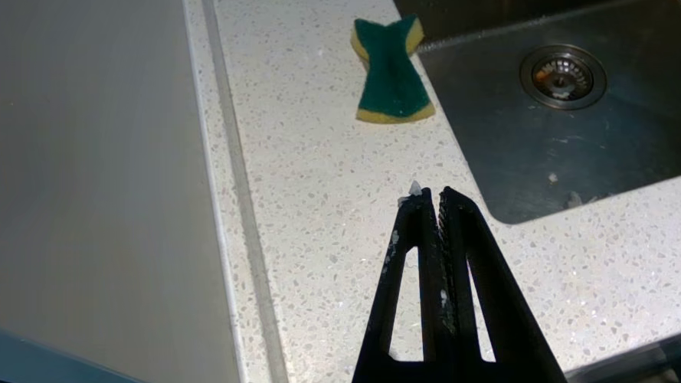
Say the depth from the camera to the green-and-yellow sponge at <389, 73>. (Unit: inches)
Its depth is about 15.0 inches.
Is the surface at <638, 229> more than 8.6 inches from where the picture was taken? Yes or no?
Yes
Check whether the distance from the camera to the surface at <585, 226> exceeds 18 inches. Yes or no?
No
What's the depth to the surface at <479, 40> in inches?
27.9 inches from the camera.
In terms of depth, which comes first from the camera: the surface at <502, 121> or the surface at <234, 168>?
The closer one is the surface at <234, 168>.
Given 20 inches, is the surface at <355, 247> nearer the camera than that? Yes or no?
Yes
